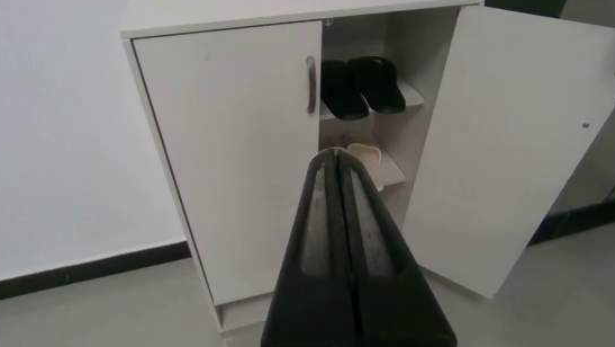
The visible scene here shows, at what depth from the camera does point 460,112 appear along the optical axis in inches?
26.75

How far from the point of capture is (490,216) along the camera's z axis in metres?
0.769

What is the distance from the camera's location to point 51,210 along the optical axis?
90.9 cm

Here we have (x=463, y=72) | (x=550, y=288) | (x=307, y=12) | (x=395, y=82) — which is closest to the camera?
(x=307, y=12)

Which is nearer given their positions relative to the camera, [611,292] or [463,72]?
[463,72]

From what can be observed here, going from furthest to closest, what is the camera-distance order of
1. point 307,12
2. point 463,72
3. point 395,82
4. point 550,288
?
point 550,288 → point 395,82 → point 463,72 → point 307,12

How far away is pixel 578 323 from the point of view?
1031 mm

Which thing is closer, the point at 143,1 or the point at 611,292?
the point at 143,1

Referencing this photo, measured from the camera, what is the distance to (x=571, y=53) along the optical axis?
0.534 m

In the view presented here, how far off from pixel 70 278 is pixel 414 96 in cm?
105.8

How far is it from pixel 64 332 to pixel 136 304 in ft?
0.607

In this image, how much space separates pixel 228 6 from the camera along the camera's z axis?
1.653 ft

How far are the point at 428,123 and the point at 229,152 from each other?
1.330 feet

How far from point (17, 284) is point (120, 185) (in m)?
0.453

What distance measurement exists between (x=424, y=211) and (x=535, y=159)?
0.874 feet

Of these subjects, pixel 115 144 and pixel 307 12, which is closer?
pixel 307 12

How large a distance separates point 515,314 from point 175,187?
99.3cm

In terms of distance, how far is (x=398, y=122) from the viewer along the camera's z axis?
0.875 m

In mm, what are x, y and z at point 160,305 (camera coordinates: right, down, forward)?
(-414, 370, 1024)

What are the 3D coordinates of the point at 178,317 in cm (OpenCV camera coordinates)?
(-35.6, 39.4, 100.3)

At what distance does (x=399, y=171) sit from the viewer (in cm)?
91.6

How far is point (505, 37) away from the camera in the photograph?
571 mm

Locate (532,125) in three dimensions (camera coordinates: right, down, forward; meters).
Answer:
(0.379, -0.081, 0.623)
